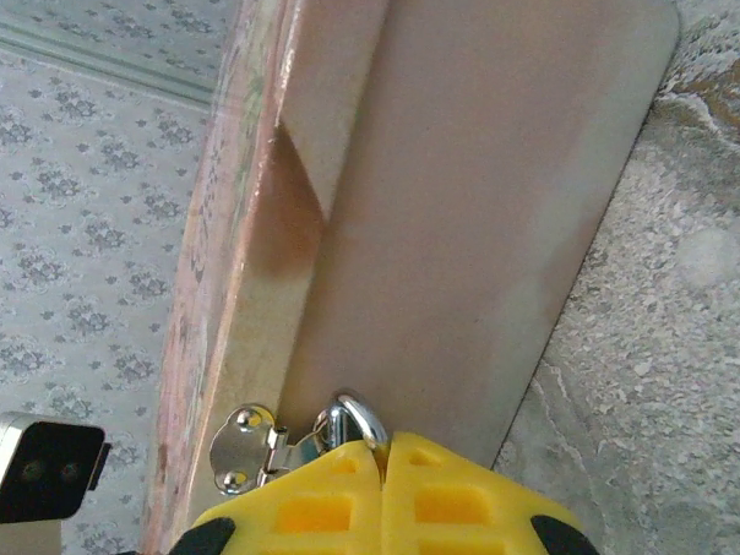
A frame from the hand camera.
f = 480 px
the shiny hasp located at (x=246, y=449) z-depth: 10.2 centimeters
camera range to the padlock located at (x=357, y=418): 9.3 centimeters
deeper of the spot at pixel (x=207, y=473) and the spot at pixel (x=64, y=512): the spot at pixel (x=64, y=512)
lens-to-spot at pixel (x=324, y=366) distance: 10.3 centimeters
straight-line distance the padlock located at (x=357, y=418) to the shiny hasp located at (x=246, y=449): 2.7 centimeters
depth at the spot at pixel (x=593, y=510): 10.9 centimeters
the spot at pixel (x=64, y=512) / the spot at pixel (x=663, y=246) distance: 26.0 centimeters
